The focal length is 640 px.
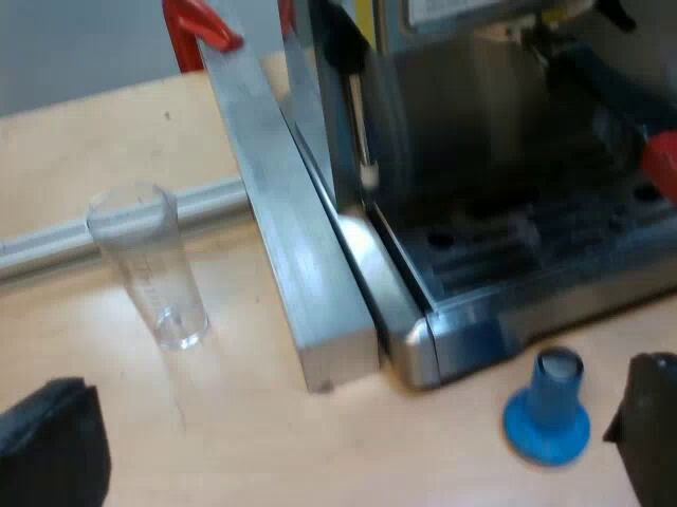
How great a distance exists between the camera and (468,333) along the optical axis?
39.9 cm

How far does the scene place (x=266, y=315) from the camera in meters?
0.490

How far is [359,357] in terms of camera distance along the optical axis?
1.385ft

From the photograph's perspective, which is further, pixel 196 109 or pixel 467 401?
pixel 196 109

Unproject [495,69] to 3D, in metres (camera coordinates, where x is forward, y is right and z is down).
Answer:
(0.440, 0.101, -0.137)

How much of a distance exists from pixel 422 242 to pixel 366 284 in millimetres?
50

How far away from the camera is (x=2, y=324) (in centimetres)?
51.4

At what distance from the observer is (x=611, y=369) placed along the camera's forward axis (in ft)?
1.389

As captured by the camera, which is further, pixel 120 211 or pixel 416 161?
pixel 416 161

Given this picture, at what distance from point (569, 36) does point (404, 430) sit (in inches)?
9.74

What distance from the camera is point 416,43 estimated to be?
27.7 cm

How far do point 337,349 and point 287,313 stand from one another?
4.2 centimetres

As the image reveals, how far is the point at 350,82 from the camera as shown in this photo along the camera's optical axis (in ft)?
1.312

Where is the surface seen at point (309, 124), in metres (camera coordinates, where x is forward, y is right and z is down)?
(0.510, -0.030, -0.116)

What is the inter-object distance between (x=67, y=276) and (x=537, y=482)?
0.403m

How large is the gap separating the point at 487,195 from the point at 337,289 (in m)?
0.133

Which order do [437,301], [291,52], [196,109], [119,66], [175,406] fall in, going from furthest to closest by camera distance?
[119,66] > [196,109] > [291,52] > [175,406] > [437,301]

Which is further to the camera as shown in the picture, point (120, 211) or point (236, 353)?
point (236, 353)

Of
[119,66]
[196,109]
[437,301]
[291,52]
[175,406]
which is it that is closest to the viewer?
[437,301]

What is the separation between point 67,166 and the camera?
2.157ft

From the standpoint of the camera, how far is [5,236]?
59.1 cm

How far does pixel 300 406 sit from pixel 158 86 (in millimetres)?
477

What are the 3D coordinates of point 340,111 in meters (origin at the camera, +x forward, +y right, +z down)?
(0.422, -0.005, -0.104)
